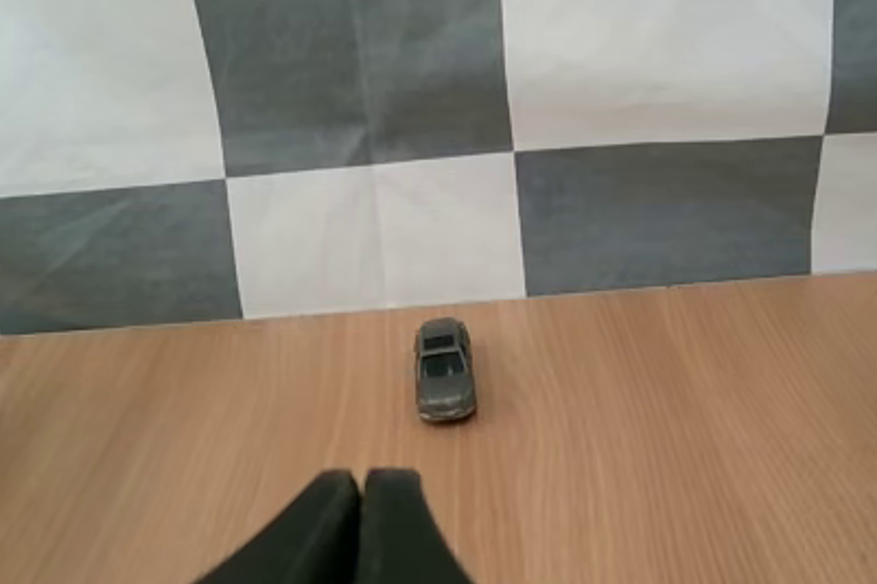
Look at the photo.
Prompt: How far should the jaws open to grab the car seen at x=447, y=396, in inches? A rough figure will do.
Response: 1 inch

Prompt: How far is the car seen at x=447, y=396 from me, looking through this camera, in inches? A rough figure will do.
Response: 14 inches

